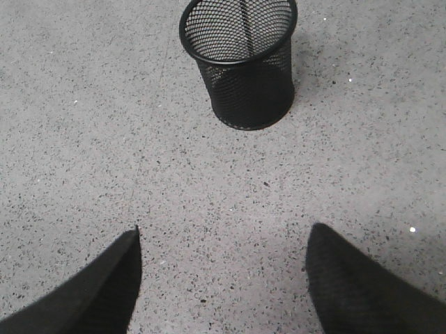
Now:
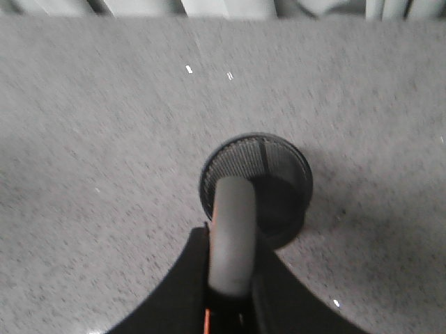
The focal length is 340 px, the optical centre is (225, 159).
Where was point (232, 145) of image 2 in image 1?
out of view
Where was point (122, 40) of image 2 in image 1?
out of view
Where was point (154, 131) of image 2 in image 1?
[131, 42]
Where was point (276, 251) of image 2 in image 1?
[268, 128]
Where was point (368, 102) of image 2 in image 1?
out of view
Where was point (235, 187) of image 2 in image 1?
moved
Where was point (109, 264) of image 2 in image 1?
[91, 166]
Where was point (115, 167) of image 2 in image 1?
[92, 79]
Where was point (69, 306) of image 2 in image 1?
[48, 211]
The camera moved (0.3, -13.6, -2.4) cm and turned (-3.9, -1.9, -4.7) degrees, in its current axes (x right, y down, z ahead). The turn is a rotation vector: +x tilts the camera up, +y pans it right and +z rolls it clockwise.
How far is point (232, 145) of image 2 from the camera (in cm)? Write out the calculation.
Match in image 1: out of view, so can't triangulate
Estimated depth ≈ 28.7 cm
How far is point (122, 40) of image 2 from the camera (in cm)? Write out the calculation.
Match in image 1: out of view, so can't triangulate
Estimated depth ≈ 48.7 cm
